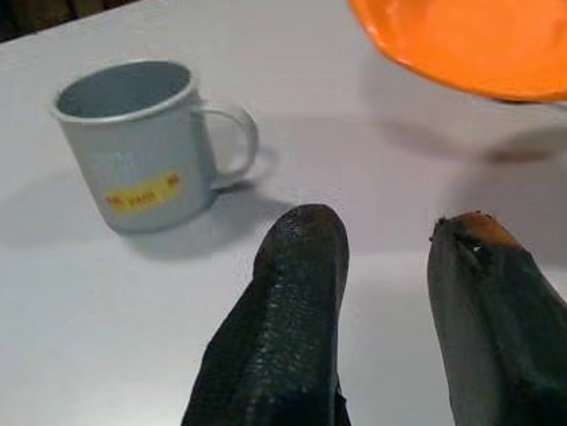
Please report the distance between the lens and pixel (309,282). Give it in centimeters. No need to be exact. 7 cm
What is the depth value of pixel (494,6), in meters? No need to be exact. 0.31 m
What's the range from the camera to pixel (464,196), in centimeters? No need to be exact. 34 cm
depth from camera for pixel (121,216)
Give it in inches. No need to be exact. 13 in
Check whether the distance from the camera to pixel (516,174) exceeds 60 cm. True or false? false
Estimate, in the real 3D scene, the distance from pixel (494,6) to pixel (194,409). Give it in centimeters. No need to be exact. 31 cm
